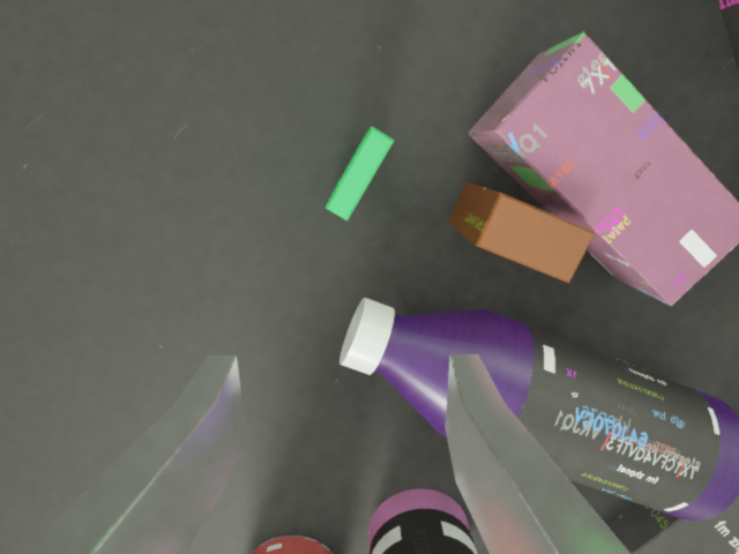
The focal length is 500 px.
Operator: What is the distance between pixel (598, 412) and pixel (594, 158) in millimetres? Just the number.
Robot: 98
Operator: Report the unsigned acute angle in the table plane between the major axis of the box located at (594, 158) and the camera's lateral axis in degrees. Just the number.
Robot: 42
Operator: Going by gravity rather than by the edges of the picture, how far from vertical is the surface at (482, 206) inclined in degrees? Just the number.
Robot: 0
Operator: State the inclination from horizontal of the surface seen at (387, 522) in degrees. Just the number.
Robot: 89
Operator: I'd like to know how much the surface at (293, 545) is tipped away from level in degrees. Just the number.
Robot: 90
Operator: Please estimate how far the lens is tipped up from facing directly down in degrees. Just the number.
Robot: 15
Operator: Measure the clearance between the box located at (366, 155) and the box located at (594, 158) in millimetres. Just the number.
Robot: 37
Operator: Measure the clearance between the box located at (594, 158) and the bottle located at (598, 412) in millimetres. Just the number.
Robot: 32
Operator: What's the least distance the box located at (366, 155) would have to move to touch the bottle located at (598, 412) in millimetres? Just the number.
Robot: 38
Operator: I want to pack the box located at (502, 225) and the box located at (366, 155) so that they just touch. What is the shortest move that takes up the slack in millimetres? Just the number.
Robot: 41
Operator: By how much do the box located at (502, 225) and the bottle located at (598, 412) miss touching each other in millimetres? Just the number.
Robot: 26
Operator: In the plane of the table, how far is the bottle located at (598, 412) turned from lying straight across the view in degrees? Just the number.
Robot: 22
